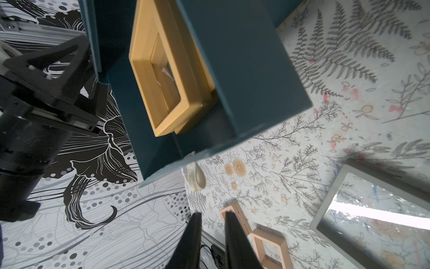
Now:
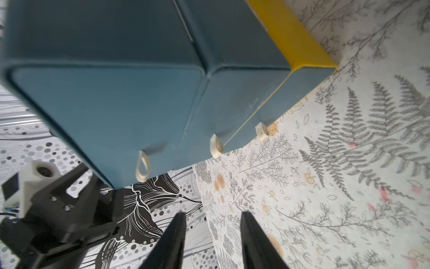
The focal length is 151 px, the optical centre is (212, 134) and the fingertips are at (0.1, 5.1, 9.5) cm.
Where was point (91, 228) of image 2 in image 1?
[75, 107]
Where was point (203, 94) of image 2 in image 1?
out of view
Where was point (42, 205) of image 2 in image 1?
[18, 70]
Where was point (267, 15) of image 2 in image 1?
out of view
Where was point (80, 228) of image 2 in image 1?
[65, 100]
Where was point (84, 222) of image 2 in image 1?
[69, 95]
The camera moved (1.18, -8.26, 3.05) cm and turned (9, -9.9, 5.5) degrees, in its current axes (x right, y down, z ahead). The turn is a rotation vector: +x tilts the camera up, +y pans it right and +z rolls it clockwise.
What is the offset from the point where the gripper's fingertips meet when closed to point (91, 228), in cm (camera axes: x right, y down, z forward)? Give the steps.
Same point in image 1: (75, 107)
Lens distortion: small, but non-square pixels can throw off triangulation
Depth by eye ≈ 16.8 cm
Right of the camera ≈ -13.6 cm
Down from the camera ≈ 9.8 cm
Offset = (right, down, depth) - fingertips = (-13.6, 9.8, 16.8) - (0.1, 5.1, 9.5) = (-13.7, 4.7, 7.3) cm
If I closed now, would that point be between the fingertips? no
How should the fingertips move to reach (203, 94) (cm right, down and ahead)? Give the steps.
Same point in image 1: out of view, so can't triangulate
Depth by eye ≈ 9.2 cm
Right of the camera ≈ -0.6 cm
Down from the camera ≈ -2.3 cm
Offset = (right, down, depth) - fingertips = (-0.6, -2.3, 9.2) - (0.1, 5.1, 9.5) = (-0.7, -7.4, -0.3) cm
If I closed now, would that point be between the fingertips? no
